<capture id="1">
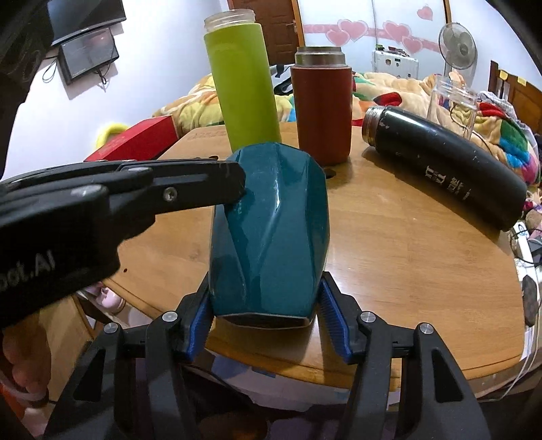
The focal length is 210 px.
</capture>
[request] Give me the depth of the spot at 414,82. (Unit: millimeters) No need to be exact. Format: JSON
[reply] {"value_mm": 598}
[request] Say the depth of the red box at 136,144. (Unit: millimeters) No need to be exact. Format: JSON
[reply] {"value_mm": 440}
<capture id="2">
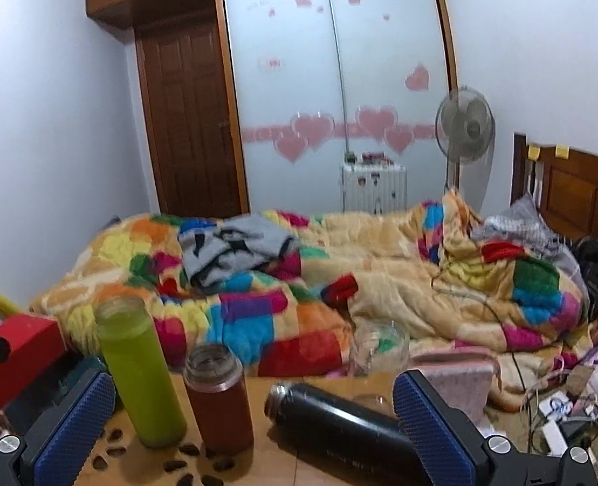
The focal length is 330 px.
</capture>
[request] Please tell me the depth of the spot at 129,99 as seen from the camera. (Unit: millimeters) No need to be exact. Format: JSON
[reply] {"value_mm": 2468}
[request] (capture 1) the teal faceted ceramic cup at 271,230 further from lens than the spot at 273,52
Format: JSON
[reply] {"value": false}
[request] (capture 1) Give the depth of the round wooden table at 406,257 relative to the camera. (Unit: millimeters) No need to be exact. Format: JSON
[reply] {"value_mm": 127}
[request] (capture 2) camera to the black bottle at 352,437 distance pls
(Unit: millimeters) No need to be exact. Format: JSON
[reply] {"value_mm": 270}
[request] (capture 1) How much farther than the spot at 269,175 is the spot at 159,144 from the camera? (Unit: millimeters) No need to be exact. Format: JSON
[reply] {"value_mm": 420}
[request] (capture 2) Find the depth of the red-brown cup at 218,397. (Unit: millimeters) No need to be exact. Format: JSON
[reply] {"value_mm": 271}
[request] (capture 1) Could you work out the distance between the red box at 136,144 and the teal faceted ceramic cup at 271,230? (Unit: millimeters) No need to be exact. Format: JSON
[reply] {"value_mm": 537}
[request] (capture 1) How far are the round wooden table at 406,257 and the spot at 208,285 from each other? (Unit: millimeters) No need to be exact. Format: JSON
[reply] {"value_mm": 135}
